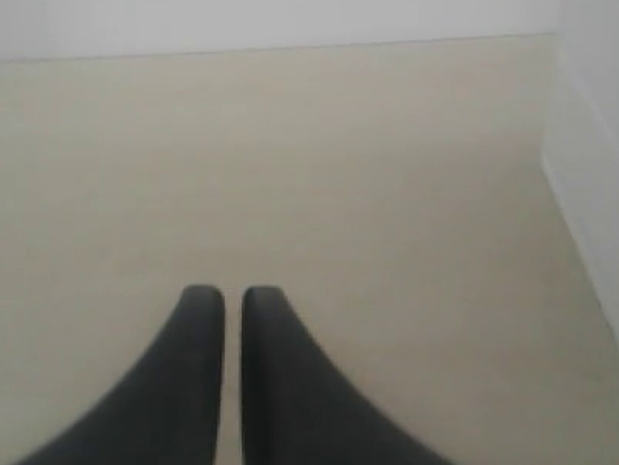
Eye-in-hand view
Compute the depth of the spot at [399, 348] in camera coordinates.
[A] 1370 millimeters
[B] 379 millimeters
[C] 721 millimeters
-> [B] 379 millimeters
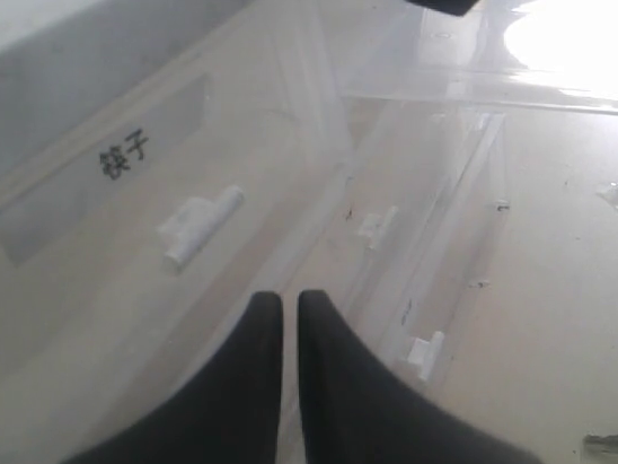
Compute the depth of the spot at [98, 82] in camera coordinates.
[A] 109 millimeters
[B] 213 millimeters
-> [A] 109 millimeters
